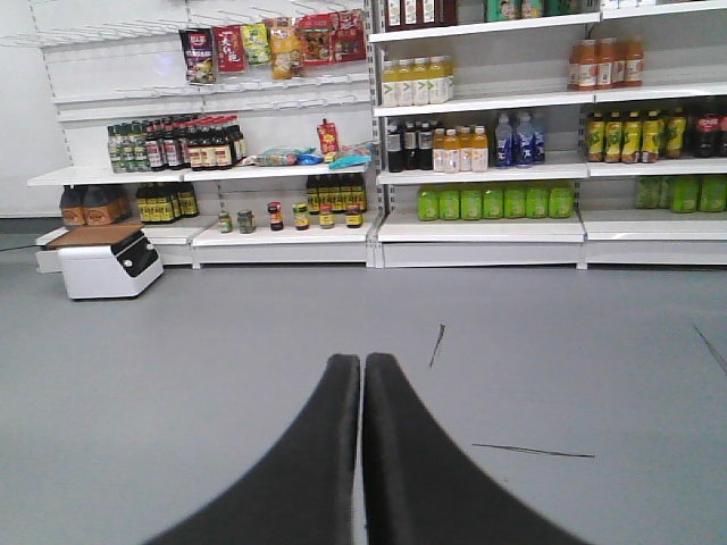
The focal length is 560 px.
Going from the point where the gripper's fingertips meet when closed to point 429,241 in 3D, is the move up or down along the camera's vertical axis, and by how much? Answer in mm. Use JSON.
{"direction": "up", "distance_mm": 96}

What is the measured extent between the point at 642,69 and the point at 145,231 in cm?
246.5

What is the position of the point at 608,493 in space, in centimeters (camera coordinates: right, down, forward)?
(55.8, 53.4, 127.5)

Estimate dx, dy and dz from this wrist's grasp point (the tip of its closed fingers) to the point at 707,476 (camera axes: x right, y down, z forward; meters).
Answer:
(0.794, 0.475, 1.174)

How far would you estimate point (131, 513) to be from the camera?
134.7 cm

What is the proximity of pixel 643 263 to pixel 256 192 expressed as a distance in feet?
6.30

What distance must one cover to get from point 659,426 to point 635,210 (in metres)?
1.37

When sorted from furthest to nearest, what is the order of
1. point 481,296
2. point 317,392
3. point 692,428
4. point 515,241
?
point 515,241, point 481,296, point 692,428, point 317,392

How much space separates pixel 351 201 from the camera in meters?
2.82

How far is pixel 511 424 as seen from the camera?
4.999ft

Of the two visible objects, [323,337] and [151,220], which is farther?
[151,220]

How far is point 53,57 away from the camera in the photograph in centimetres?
304.2

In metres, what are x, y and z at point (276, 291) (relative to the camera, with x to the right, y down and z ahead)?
(-0.369, 0.156, 2.482)

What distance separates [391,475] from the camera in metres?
0.07

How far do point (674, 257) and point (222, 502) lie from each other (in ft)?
8.56

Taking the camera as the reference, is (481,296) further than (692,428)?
Yes

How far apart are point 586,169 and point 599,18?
1.901 feet

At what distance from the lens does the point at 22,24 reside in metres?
3.01

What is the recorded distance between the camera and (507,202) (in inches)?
102.11

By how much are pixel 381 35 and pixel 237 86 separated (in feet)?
2.80

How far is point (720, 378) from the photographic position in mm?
1629

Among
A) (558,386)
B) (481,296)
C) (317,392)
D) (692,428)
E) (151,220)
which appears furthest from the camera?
(151,220)

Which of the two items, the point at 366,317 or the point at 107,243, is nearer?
the point at 366,317

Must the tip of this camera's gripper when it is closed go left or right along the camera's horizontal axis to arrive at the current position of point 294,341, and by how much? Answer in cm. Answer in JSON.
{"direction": "left", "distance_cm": 23.9}

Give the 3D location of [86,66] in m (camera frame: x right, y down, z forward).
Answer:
(-1.453, -1.012, 3.021)

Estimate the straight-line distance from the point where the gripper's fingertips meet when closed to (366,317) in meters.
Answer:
2.07

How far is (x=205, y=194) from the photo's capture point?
312.8cm
